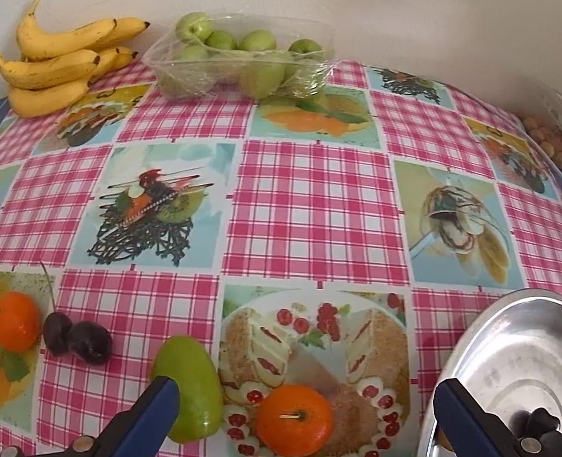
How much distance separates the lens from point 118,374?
14.8cm

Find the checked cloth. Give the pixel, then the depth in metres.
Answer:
[314,207], 0.218 metres

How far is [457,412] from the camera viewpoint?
0.241 feet

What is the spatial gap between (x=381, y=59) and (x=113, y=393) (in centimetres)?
45.5

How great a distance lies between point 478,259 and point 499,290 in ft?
0.098

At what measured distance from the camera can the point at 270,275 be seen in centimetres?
18.7

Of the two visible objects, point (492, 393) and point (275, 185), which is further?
point (275, 185)

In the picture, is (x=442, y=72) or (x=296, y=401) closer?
(x=296, y=401)

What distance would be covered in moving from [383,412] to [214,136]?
0.795 feet

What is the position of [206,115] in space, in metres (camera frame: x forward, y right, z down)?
(0.270, -0.070, -0.108)

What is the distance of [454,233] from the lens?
0.706 ft

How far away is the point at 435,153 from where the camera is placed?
0.863 feet

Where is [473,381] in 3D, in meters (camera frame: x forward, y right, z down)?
(0.150, 0.124, 0.093)

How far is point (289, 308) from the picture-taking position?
0.175 m

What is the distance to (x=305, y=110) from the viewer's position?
28.3 cm

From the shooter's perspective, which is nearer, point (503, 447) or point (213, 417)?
point (503, 447)

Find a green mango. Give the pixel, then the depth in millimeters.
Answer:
(192,387), 121 millimeters

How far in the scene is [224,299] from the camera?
0.579 ft

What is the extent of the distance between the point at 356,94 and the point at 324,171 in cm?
14.3

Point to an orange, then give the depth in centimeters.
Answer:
(294, 419), 11.7 centimeters
